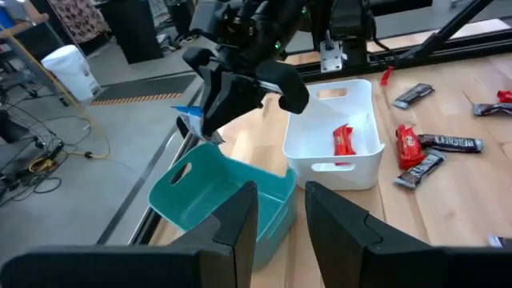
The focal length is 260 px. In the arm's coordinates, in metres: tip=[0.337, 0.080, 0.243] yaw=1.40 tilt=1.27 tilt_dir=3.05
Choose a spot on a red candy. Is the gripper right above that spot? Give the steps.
Red candy: at (411, 156)
Where the gripper would land: below the image
Error right in the image ≈ 0.168 m
Error up in the image ≈ 0.223 m
Image right, in the arm's axes = (cos(yaw), sin(yaw)) = (cos(1.40), sin(1.40)) = (0.170, 0.985)
Image up, in the arm's axes = (-sin(yaw), cos(yaw)) = (-0.985, 0.170)
Move = error right × image right + error up × image up = 0.168 × (0.170, 0.985) + 0.223 × (-0.985, 0.170) = (-0.191, 0.203) m
Target = tip + move = (0.337, 0.080) + (-0.191, 0.203) = (0.146, 0.283) m
Distance to move = √((-0.191)² + 0.203²) = 0.279 m
Lined up (within 0.02 m)? 0.279 ≥ 0.02, so no
